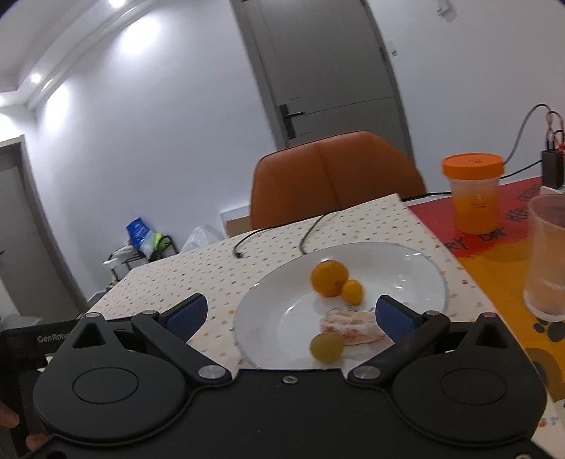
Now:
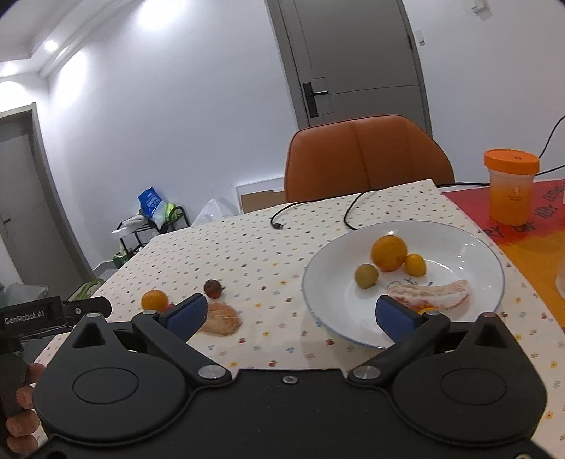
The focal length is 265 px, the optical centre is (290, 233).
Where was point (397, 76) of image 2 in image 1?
[372, 90]
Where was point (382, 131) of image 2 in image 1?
[348, 148]
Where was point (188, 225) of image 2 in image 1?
[174, 253]
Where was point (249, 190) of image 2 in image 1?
[234, 216]
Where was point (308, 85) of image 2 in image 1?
[284, 107]
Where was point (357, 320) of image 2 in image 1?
[289, 349]
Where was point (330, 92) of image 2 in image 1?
[306, 112]
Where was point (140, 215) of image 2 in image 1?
[130, 246]
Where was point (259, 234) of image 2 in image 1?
[221, 263]
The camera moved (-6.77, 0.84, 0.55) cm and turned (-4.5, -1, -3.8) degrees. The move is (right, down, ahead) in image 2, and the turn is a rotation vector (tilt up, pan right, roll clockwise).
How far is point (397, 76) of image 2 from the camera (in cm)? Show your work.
Match in image 1: (372, 90)
Lens distortion: too large to triangulate
Estimated depth ≈ 138.0 cm
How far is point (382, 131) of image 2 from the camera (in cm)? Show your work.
Match in image 1: (348, 148)
Lens distortion: too large to triangulate
Estimated depth ≈ 66.9 cm
